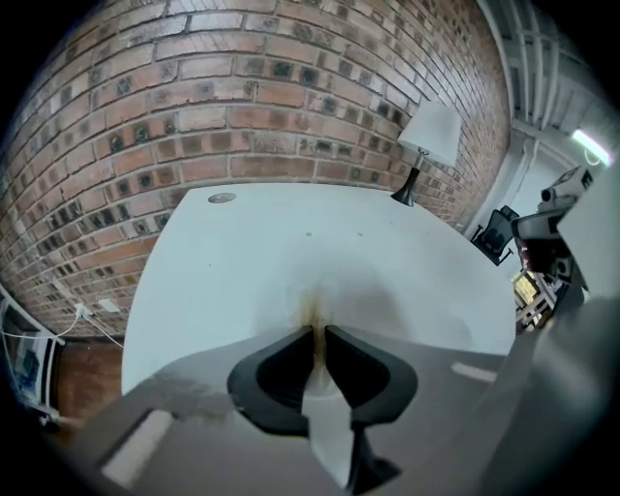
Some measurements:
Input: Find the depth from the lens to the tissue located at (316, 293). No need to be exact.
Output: 0.15 meters
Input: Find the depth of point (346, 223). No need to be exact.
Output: 0.27 meters
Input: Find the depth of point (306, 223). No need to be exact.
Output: 0.24 meters
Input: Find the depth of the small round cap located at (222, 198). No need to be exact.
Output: 0.27 meters
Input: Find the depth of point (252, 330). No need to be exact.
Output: 0.11 meters
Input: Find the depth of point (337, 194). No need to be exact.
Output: 0.39 meters
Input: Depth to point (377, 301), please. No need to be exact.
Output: 0.15 meters
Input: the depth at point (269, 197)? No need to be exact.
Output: 0.30 meters
